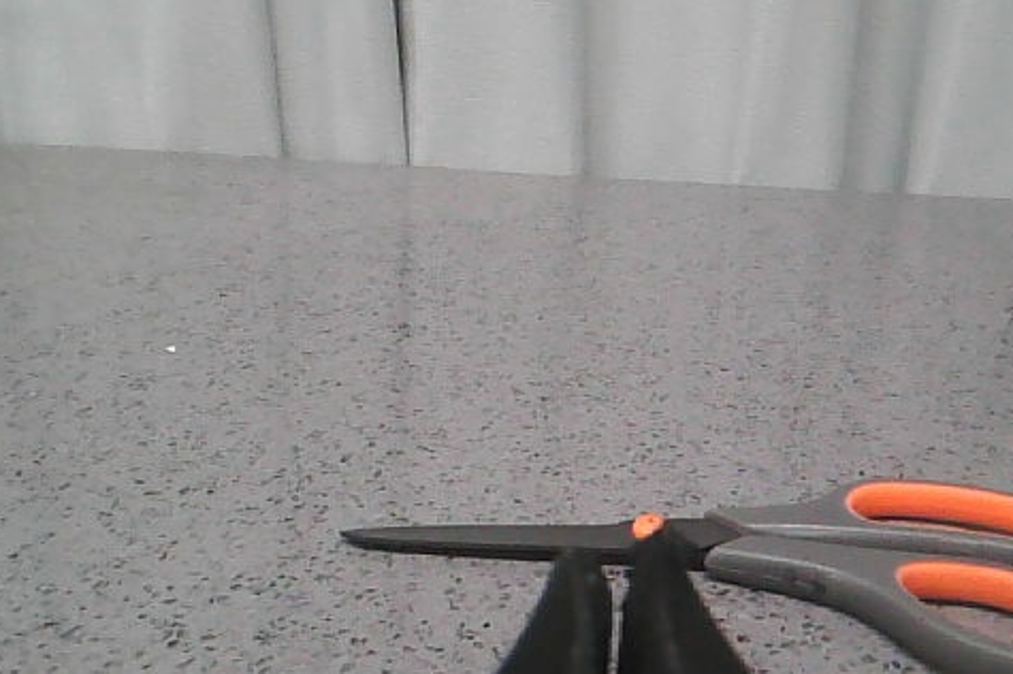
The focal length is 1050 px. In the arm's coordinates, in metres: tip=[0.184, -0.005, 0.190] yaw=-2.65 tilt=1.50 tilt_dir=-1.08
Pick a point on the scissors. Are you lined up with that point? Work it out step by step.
Scissors: at (832, 557)
Spot straight below the gripper: below the image
Offset right in the image ≈ 0.063 m
Offset up in the image ≈ 0.130 m
Image right, in the arm's axes = (cos(yaw), sin(yaw)) = (cos(-2.65), sin(-2.65)) = (-0.882, -0.472)
Image up, in the arm's axes = (-sin(yaw), cos(yaw)) = (0.472, -0.882)
Move = offset right · image right + offset up · image up = 0.063 · (-0.882, -0.472) + 0.130 · (0.472, -0.882) = (0.006, -0.144) m
Target = tip + move = (0.184, -0.005) + (0.006, -0.144) = (0.190, -0.149) m
Length of the move = √(0.006² + (-0.144)²) = 0.144 m
Lined up (within 0.02 m)? 0.144 ≥ 0.02, so no
